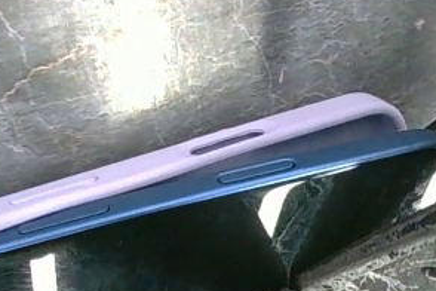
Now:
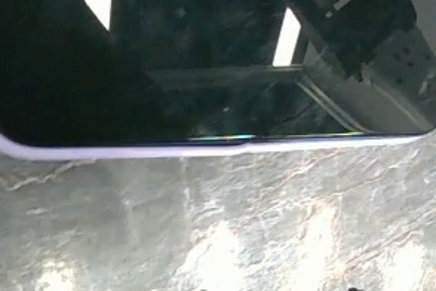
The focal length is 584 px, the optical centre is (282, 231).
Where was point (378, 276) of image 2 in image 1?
out of view
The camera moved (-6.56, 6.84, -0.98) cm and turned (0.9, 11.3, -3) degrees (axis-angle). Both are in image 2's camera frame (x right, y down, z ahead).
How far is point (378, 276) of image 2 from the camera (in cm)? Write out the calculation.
Match in image 1: out of view, so can't triangulate
Depth ≈ 26.0 cm
